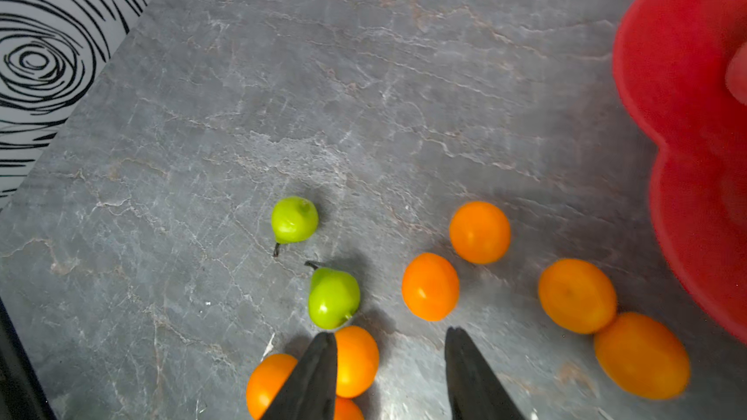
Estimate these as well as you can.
**Question:** To push the red bowl at 732,196 off the farther of the photo's left and right edges, which side of it do I poke, right or left?
**Answer:** right

**Question:** After turning this image 90 degrees to the left, is the red bowl at 732,196 in the bottom or top half?
**Answer:** top

